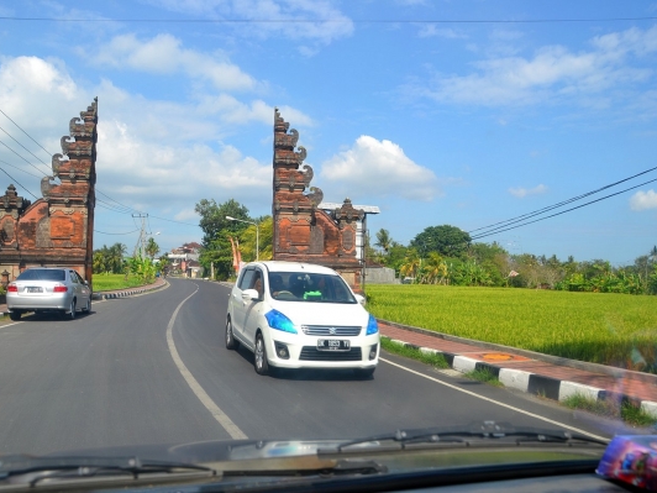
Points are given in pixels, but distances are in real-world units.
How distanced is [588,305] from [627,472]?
29165 millimetres

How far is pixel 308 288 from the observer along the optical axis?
34.0ft

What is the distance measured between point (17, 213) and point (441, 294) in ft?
83.2

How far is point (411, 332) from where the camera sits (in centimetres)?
1697

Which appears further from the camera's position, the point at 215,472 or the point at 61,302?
the point at 61,302

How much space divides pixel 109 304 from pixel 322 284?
19.1 m

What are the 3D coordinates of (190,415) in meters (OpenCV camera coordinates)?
(-1.45, 1.78, 6.71)

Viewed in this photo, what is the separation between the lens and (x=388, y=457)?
3260mm

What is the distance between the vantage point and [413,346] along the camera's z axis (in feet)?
44.2

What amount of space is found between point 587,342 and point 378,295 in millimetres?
24571

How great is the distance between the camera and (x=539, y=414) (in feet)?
25.5

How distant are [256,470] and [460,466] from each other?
38.5 inches

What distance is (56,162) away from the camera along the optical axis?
95.5 feet

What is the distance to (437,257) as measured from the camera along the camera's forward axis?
7827 centimetres

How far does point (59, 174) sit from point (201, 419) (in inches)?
1002

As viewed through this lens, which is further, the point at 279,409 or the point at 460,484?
the point at 279,409

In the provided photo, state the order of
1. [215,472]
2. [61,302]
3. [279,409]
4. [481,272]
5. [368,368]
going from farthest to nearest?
1. [481,272]
2. [61,302]
3. [368,368]
4. [279,409]
5. [215,472]

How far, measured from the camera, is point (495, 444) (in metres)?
3.62

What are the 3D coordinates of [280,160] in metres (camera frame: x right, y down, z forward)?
(-2.11, -3.84, 28.38)

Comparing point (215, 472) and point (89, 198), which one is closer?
point (215, 472)

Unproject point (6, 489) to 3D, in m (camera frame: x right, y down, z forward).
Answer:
(-1.30, 0.98, 2.56)

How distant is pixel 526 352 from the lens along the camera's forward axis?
12.2 meters

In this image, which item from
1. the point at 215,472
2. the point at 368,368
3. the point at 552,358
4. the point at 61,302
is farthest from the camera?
the point at 61,302
